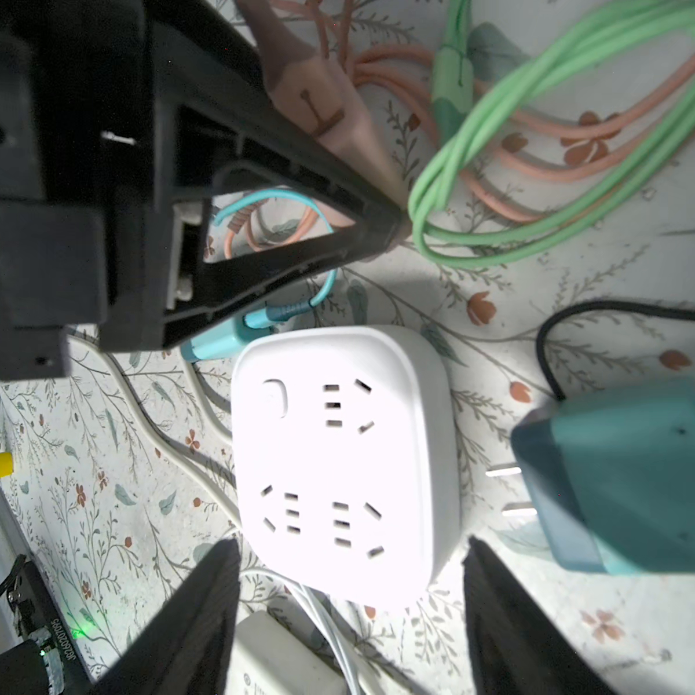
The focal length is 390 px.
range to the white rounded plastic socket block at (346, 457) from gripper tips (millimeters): 52
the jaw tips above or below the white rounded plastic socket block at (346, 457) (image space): below
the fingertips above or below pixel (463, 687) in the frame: above
